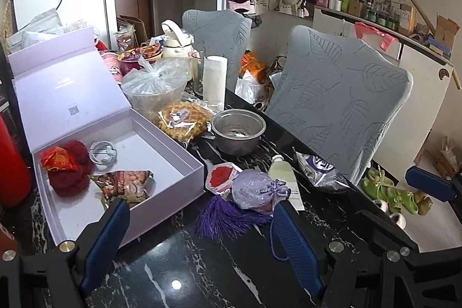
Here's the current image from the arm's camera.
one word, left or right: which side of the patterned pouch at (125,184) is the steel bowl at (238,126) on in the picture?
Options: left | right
right
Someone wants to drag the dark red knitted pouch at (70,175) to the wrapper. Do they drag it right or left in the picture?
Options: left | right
right
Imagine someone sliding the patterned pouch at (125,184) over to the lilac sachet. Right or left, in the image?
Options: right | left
right
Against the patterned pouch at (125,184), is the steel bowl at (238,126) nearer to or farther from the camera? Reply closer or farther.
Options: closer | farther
farther
